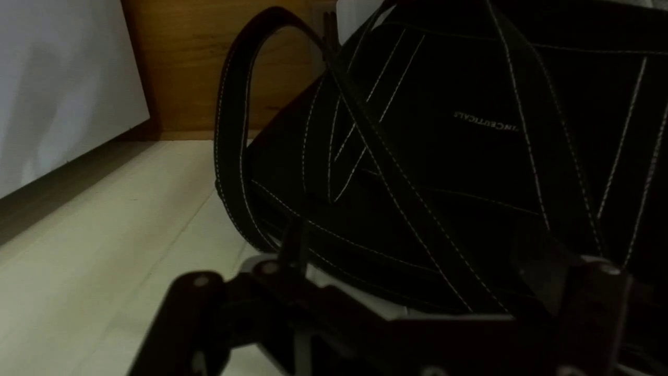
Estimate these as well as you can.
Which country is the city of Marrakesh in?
Marrakesh is in Morocco.

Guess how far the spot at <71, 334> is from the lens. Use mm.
319 millimetres

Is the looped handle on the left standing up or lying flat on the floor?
It is standing up in an arch.

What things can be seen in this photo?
A black bag with straps, a pale floor, a brown wooden surface, a white panel and dark gripper parts are in view.

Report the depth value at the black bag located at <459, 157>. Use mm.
376 millimetres

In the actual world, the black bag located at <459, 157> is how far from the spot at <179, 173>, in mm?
442 millimetres

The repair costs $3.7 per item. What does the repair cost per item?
$3.7

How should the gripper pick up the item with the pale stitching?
Close the jaws around one of its raised handles and lift slowly, since its weight may shift.

